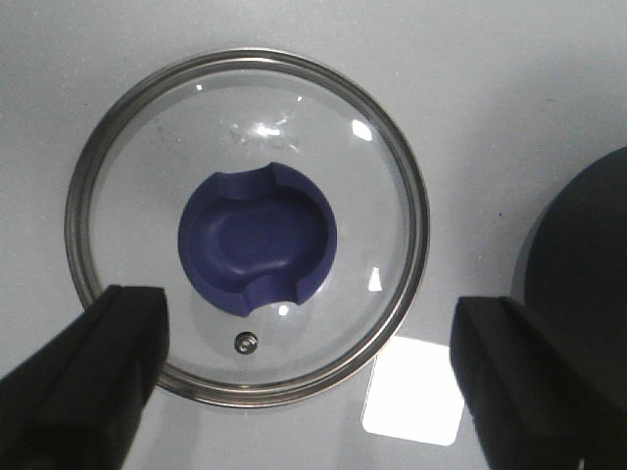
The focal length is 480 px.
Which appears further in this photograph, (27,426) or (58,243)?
(58,243)

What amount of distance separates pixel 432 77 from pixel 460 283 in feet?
0.361

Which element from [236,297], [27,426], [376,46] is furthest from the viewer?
[376,46]

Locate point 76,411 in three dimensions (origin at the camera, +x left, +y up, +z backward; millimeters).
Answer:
(34, -29, -70)

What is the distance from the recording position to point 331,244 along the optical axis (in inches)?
7.62

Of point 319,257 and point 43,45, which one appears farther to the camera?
point 43,45

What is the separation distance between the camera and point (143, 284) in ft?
0.790

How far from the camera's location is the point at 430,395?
0.259 meters

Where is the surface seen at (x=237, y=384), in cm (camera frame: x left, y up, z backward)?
(3.9, -8.8, -24.7)

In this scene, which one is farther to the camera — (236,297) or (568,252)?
(568,252)

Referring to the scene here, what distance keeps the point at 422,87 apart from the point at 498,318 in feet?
0.589

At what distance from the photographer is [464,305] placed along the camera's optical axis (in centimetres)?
10.2

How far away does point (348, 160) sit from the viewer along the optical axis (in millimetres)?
250

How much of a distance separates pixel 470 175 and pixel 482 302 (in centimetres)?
16.6

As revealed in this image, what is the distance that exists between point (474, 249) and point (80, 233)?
19.9 cm

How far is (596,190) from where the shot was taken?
241 mm

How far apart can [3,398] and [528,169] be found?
0.253 metres

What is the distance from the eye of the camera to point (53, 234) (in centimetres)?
23.5

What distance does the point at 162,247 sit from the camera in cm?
24.1

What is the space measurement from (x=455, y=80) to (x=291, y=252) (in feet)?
0.437

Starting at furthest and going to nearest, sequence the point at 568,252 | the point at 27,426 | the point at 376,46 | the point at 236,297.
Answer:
the point at 376,46, the point at 568,252, the point at 236,297, the point at 27,426

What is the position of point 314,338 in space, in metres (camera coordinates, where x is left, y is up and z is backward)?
(0.000, -0.065, -0.251)

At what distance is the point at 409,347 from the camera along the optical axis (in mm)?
257
